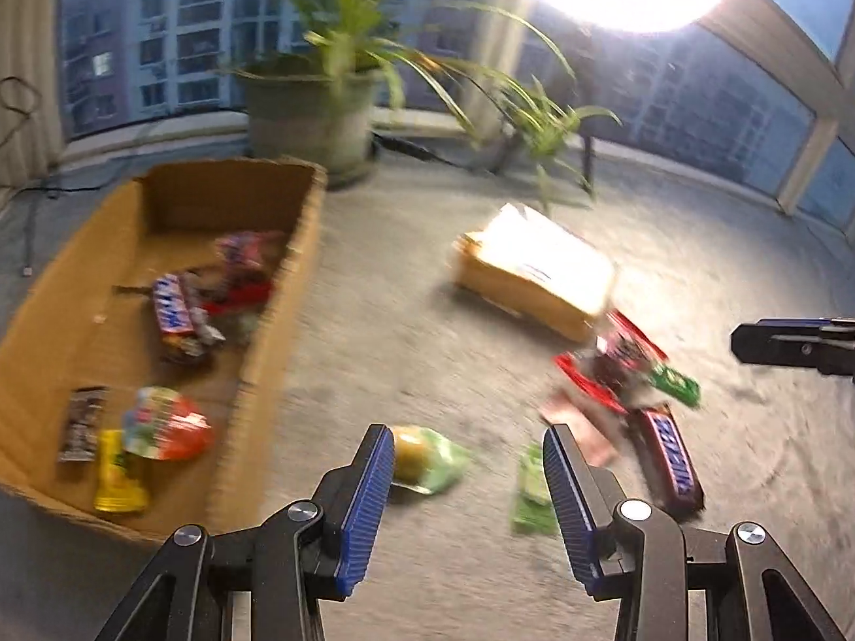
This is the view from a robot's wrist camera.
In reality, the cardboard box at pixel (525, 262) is eleven centimetres wide.
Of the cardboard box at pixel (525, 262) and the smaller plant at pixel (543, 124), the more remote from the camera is the smaller plant.
